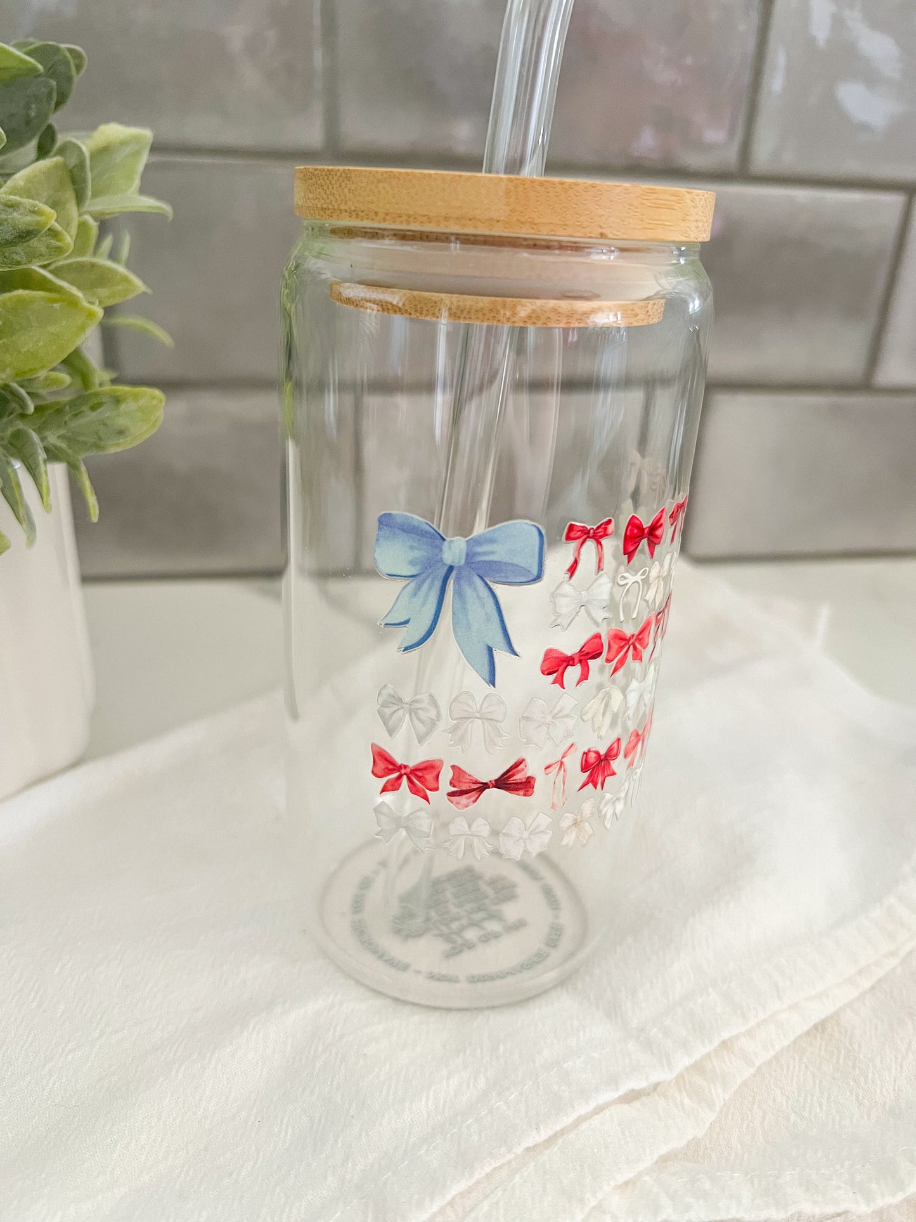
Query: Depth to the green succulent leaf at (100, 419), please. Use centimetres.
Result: 29.7
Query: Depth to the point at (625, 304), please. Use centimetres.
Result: 26.2
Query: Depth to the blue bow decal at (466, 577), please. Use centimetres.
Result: 26.6
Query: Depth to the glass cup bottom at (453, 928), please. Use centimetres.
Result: 30.6
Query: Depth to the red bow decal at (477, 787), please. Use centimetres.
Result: 28.4
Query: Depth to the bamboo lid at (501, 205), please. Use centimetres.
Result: 23.9
